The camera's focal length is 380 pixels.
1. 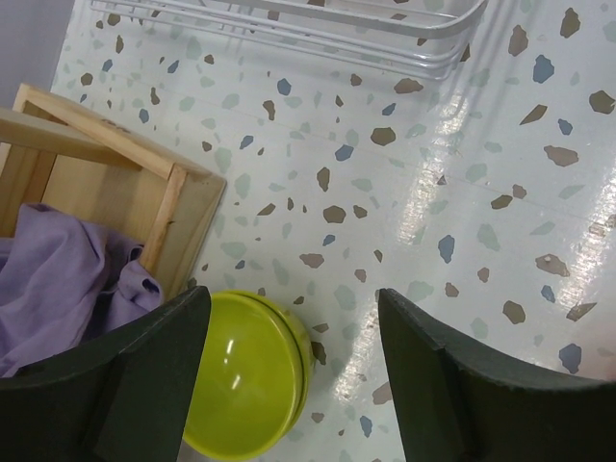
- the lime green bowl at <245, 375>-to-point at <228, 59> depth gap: 4.8 cm
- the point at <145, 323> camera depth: 10.3 cm
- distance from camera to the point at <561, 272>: 24.2 cm
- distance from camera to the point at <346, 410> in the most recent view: 29.2 cm
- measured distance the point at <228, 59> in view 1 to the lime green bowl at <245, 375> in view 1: 27.7 cm
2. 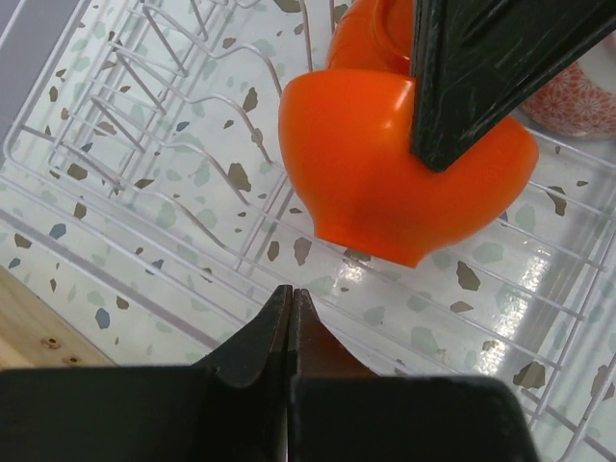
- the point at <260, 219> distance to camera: 26.6 cm
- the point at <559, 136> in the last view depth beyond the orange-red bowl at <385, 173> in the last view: 11.0 cm
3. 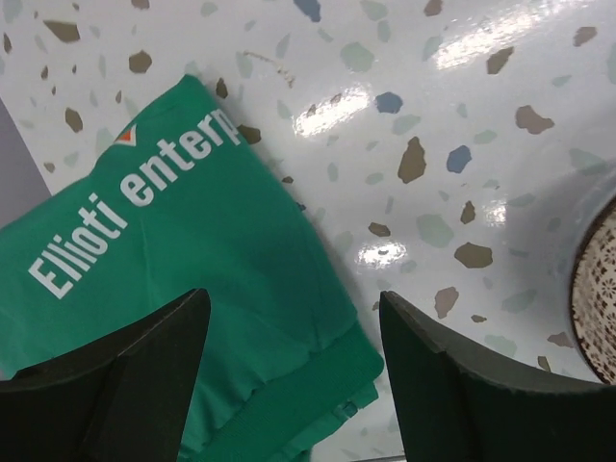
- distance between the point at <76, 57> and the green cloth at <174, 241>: 17.3 cm
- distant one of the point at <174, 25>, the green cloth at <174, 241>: the point at <174, 25>
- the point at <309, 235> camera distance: 23.5 cm
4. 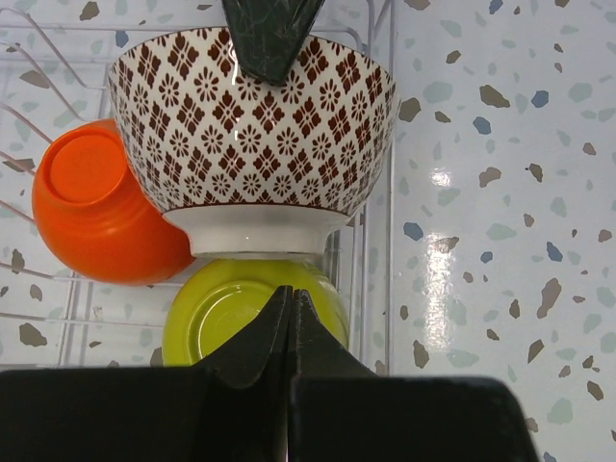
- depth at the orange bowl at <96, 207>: 20.0 cm
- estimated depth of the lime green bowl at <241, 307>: 19.1 cm
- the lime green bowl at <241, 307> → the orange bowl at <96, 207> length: 9.6 cm
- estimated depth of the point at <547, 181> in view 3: 20.2 cm
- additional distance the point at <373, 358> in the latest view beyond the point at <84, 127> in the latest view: 6.3 cm
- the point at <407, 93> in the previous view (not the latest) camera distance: 21.1 cm
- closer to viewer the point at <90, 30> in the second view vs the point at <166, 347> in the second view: the point at <166, 347> in the second view
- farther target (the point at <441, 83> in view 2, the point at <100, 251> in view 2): the point at <100, 251> in view 2
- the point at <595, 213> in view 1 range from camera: 23.6 cm
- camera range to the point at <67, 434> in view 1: 6.3 cm
